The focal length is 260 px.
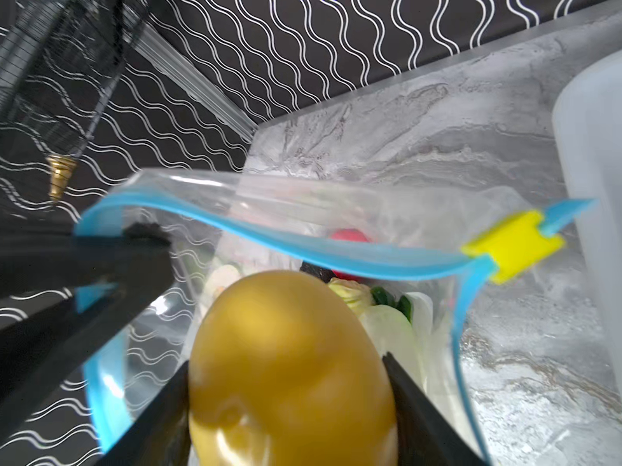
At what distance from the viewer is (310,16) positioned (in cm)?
39.4

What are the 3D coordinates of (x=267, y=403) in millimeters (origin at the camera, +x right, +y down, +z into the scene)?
(-11, 39, 64)

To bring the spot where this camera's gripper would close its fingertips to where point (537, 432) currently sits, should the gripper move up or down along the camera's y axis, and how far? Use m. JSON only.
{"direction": "down", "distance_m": 0.093}

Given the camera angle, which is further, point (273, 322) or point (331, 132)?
point (331, 132)

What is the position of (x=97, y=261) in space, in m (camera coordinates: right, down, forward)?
(-0.057, 0.007, 0.065)

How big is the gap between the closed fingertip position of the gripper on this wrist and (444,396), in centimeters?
22.3

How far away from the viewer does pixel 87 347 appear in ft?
0.229

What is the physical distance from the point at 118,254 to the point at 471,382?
0.289 meters

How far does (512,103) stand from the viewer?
304 millimetres

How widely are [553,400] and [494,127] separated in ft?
0.810

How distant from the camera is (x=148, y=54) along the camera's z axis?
48.3cm

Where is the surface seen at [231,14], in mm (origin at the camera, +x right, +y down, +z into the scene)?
(-134, -343, 417)

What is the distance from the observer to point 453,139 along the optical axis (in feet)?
1.081

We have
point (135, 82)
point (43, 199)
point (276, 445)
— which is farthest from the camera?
point (135, 82)

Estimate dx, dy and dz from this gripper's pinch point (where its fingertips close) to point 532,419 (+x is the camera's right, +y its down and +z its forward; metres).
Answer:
(0.178, 0.086, 0.125)

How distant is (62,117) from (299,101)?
1.406 ft

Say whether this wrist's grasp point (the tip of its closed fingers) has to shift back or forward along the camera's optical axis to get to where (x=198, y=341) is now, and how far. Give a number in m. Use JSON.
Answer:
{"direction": "back", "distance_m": 0.020}

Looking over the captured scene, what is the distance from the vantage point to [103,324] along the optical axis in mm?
71

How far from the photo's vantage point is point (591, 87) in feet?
0.584

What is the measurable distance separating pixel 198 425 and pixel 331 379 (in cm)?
3.7

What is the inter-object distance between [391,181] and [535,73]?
17.7 cm

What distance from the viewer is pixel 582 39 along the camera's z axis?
0.940ft

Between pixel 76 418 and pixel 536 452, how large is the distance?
2.066ft

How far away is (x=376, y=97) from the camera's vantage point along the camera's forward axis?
0.426m

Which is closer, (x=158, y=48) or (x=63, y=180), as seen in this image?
(x=63, y=180)

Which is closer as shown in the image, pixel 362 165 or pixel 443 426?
pixel 443 426

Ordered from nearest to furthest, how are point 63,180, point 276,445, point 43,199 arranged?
point 276,445 → point 63,180 → point 43,199
